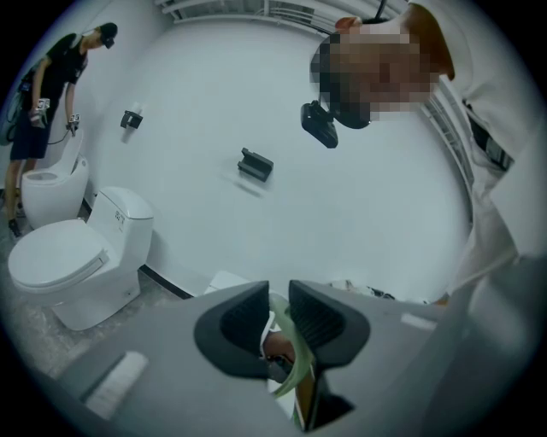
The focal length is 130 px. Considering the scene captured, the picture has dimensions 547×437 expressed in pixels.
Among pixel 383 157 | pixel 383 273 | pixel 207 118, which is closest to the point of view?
pixel 207 118

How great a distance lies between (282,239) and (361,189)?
59.1cm

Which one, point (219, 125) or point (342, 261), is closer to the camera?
point (219, 125)

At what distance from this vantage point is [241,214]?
0.72 m

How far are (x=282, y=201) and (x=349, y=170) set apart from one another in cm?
46.3

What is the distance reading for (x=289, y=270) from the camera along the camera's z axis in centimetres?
77.6

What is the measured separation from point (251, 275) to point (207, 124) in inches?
39.03

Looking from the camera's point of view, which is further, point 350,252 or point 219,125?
point 350,252

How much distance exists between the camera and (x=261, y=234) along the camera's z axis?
2.424 feet

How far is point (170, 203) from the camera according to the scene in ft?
2.26

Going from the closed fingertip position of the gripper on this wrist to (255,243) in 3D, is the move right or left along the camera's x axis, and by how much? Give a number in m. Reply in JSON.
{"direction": "left", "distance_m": 0.130}

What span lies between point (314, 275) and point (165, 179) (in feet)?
3.80

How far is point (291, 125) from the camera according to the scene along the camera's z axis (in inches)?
25.98

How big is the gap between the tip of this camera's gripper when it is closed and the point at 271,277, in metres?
0.74

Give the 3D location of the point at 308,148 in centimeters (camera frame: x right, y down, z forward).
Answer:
(19.2, -40.9, 68.4)

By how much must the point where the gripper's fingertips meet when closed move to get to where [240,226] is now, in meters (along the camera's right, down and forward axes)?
(-0.212, -0.004, 0.618)

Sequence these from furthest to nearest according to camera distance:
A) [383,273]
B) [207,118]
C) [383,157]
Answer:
[383,273] → [383,157] → [207,118]

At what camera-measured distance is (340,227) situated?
75.3 cm

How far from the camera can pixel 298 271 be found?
0.78 m

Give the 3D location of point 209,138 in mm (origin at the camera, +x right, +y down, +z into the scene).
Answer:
(-395, -478, 652)

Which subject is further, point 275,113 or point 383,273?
point 383,273

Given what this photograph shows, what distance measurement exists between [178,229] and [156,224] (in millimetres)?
192

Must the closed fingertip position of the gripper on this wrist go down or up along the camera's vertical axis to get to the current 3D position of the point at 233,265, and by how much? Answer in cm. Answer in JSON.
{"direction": "down", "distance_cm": 24.5}

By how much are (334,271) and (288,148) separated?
2.739ft

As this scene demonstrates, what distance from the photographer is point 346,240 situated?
0.77 meters

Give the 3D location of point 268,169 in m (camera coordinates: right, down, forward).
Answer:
(-0.038, -0.261, 0.662)

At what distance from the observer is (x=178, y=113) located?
0.61m
